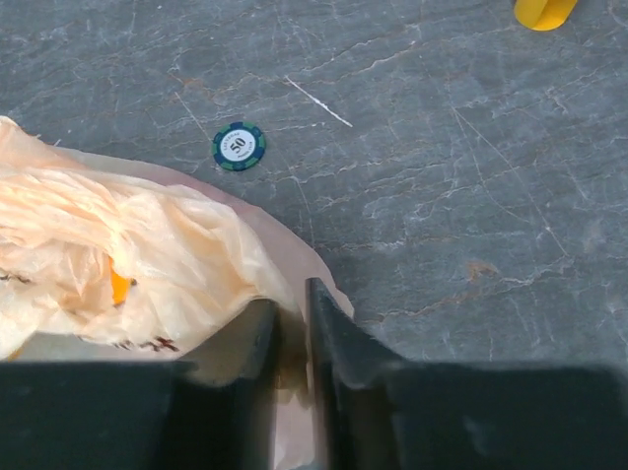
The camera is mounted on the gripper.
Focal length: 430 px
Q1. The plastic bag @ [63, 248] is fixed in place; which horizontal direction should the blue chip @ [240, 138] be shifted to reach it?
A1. left

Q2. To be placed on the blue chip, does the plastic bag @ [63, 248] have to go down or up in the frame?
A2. up

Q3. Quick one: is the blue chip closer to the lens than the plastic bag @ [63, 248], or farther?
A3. farther

